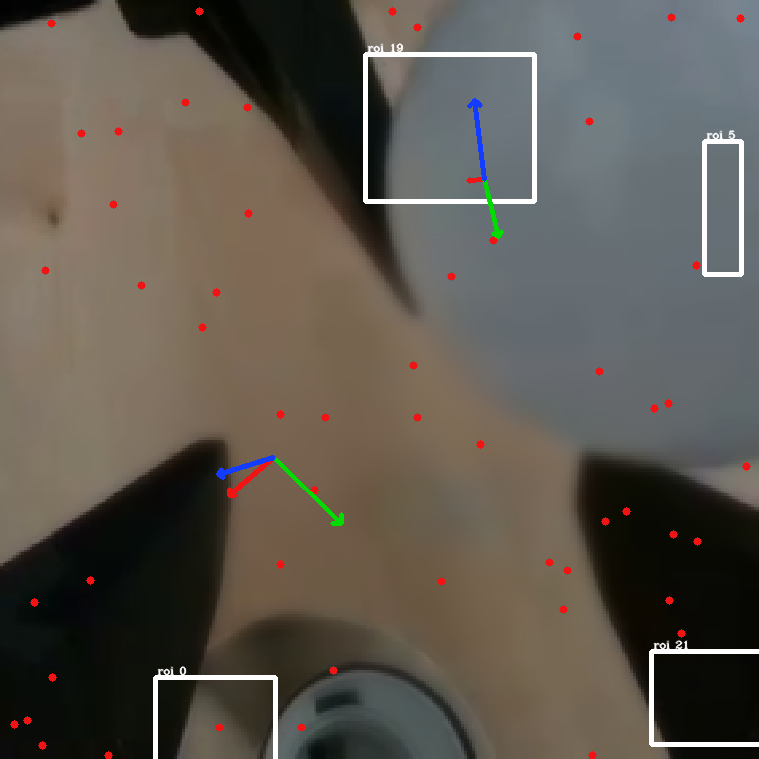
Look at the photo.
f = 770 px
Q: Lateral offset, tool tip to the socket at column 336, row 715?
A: left by 0.4 inches
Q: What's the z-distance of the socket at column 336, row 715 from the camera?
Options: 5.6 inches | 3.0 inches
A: 5.6 inches
